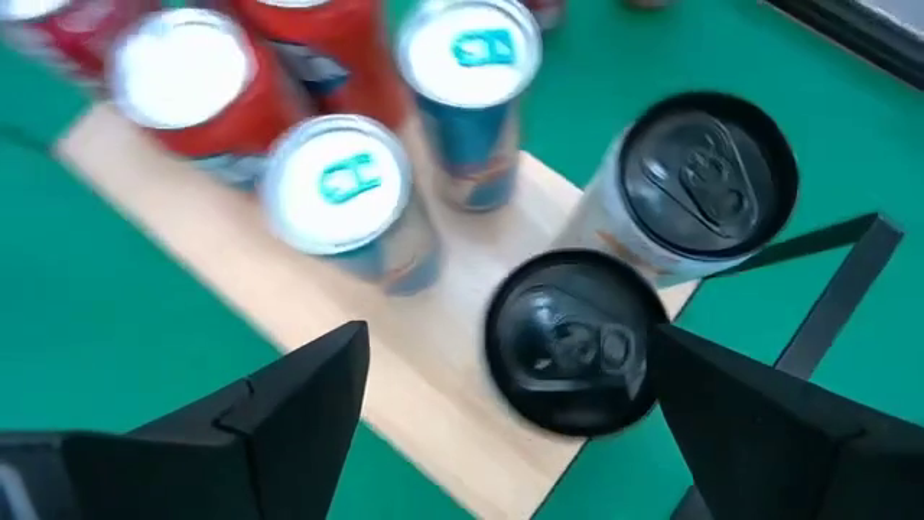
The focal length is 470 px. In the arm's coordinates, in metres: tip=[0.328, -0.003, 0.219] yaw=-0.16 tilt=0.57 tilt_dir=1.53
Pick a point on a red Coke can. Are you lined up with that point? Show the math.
Red Coke can: pixel (62, 31)
Where the gripper would land: (511, 347)
Offset right in the picture ≈ -0.198 m
Offset up in the picture ≈ 0.141 m
Picture right, in the arm's axes = (cos(yaw), sin(yaw)) = (cos(-0.16), sin(-0.16)) = (0.987, -0.159)
Picture up, in the arm's axes = (-sin(yaw), cos(yaw)) = (0.159, 0.987)
Move = offset right * picture right + offset up * picture up = -0.198 * (0.987, -0.159) + 0.141 * (0.159, 0.987) = (-0.173, 0.171) m
Goal = tip + move = (0.328, -0.003) + (-0.173, 0.171) = (0.155, 0.168) m
Length of the move = sqrt((-0.173)^2 + 0.171^2) = 0.243 m
Lined up (within 0.02 m)? 0.243 >= 0.02, so no
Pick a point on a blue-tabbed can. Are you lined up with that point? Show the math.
Blue-tabbed can: pixel (341, 200)
Where the gripper would land: (511, 347)
Offset right in the picture ≈ -0.060 m
Offset up in the picture ≈ 0.053 m
Picture right, in the arm's axes = (cos(yaw), sin(yaw)) = (cos(-0.16), sin(-0.16)) = (0.987, -0.159)
Picture up, in the arm's axes = (-sin(yaw), cos(yaw)) = (0.159, 0.987)
Move = offset right * picture right + offset up * picture up = -0.060 * (0.987, -0.159) + 0.053 * (0.159, 0.987) = (-0.051, 0.062) m
Goal = tip + move = (0.328, -0.003) + (-0.051, 0.062) = (0.277, 0.059) m
Length of the move = sqrt((-0.051)^2 + 0.062^2) = 0.080 m
Lined up (within 0.02 m)? 0.080 >= 0.02, so no
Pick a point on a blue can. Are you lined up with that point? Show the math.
Blue can: pixel (469, 41)
Where the gripper would land: (511, 347)
Offset right in the picture ≈ -0.014 m
Offset up in the picture ≈ 0.116 m
Picture right, in the arm's axes = (cos(yaw), sin(yaw)) = (cos(-0.16), sin(-0.16)) = (0.987, -0.159)
Picture up, in the arm's axes = (-sin(yaw), cos(yaw)) = (0.159, 0.987)
Move = offset right * picture right + offset up * picture up = -0.014 * (0.987, -0.159) + 0.116 * (0.159, 0.987) = (0.005, 0.117) m
Goal = tip + move = (0.328, -0.003) + (0.005, 0.117) = (0.333, 0.114) m
Length of the move = sqrt(0.005^2 + 0.117^2) = 0.117 m
Lined up (within 0.02 m)? 0.117 >= 0.02, so no
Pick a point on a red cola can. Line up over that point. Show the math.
Red cola can: pixel (199, 84)
Where the gripper would land: (511, 347)
Offset right in the picture ≈ -0.125 m
Offset up in the picture ≈ 0.107 m
Picture right, in the arm's axes = (cos(yaw), sin(yaw)) = (cos(-0.16), sin(-0.16)) = (0.987, -0.159)
Picture up, in the arm's axes = (-sin(yaw), cos(yaw)) = (0.159, 0.987)
Move = offset right * picture right + offset up * picture up = -0.125 * (0.987, -0.159) + 0.107 * (0.159, 0.987) = (-0.106, 0.125) m
Goal = tip + move = (0.328, -0.003) + (-0.106, 0.125) = (0.222, 0.122) m
Length of the move = sqrt((-0.106)^2 + 0.125^2) = 0.164 m
Lined up before moving (within 0.02 m)? 0.164 >= 0.02, so no
